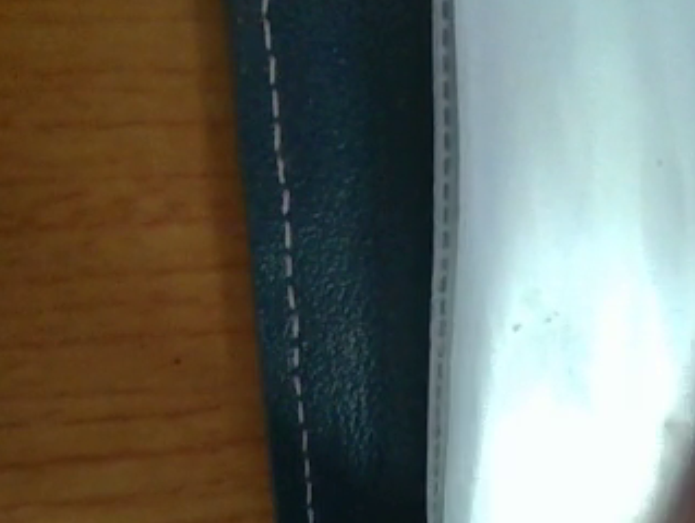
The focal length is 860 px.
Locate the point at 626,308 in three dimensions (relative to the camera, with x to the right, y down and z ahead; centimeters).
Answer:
(3.0, 0.5, 9.0)

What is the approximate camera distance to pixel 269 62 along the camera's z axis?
8.2 cm

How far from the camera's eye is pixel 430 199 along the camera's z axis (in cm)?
8.6

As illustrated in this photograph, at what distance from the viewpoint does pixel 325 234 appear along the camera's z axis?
0.085m

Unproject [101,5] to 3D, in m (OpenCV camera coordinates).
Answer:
(-0.021, -0.022, 0.080)

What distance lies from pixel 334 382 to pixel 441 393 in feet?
0.037

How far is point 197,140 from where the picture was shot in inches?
3.28

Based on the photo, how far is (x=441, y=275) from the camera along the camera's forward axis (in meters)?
0.087

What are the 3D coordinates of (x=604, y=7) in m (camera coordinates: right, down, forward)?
(0.026, -0.025, 0.085)

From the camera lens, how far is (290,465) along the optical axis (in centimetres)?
8.7

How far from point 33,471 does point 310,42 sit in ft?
0.159

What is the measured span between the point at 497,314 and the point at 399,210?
1.5 centimetres

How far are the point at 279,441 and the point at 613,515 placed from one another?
40mm

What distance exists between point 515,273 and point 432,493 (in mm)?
25

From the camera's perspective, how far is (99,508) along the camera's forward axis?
0.085m

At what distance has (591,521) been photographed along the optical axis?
0.306 ft

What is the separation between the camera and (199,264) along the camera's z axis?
85mm
